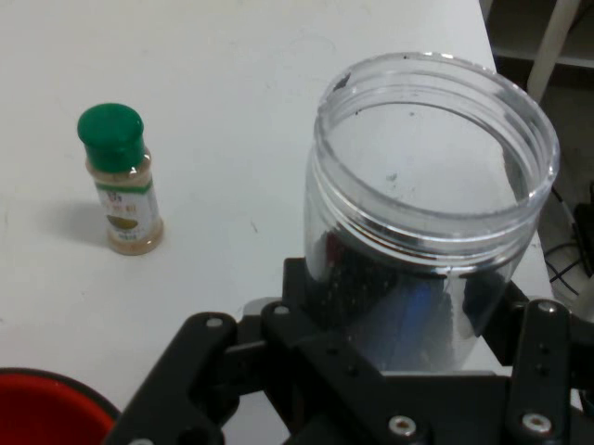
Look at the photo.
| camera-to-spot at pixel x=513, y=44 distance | 1.19m. |
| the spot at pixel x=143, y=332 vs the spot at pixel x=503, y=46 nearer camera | The spot at pixel x=143, y=332. |
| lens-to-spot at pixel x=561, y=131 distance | 1.31m. |
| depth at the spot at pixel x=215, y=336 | 0.13m. |
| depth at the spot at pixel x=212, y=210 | 0.42m. |
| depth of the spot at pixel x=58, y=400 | 0.26m. |
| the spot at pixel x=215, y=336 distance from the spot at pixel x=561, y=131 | 1.36m. |
